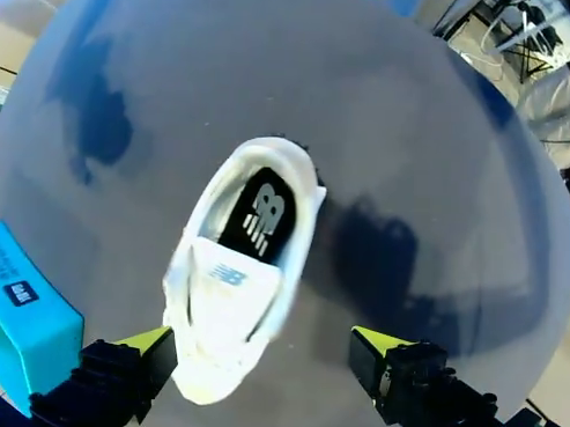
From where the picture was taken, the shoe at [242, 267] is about 16 centimeters away.
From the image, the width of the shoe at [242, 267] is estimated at 9 centimeters.
